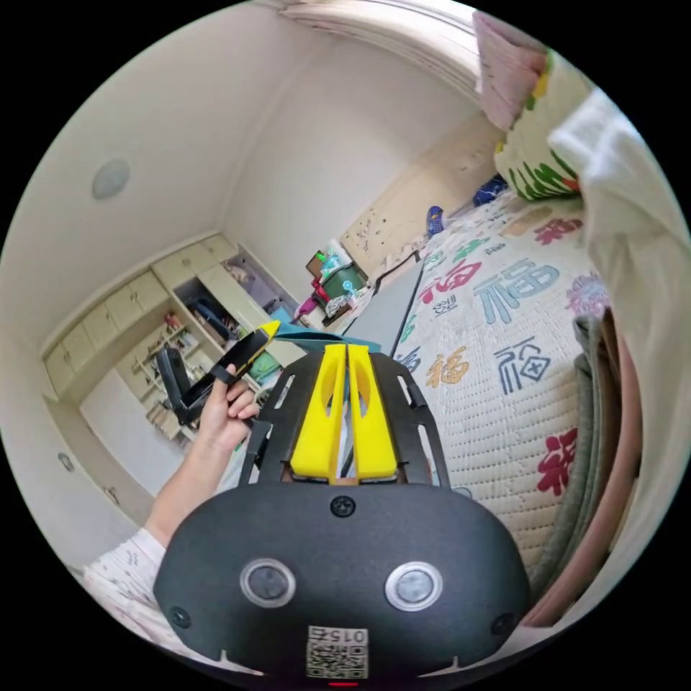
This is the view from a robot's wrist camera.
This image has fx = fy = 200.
- In this picture, how far from the camera is point (520,388)?
[A] 0.7 ft
[B] 1.6 ft
[C] 3.3 ft
- A
- Which one is farther, camera-wise: point (468,391) or point (400,209)?
[A] point (400,209)
[B] point (468,391)
- A
- Tell me how far it is between point (400,209) and point (363,289).
[A] 9.9 ft
[B] 4.6 ft
- B
- what depth is point (435,407) at
[A] 2.2 ft
[B] 1.1 ft
- B
- What is the distance between the camera and point (338,181)?
[A] 9.0 ft
[B] 4.4 ft
- A
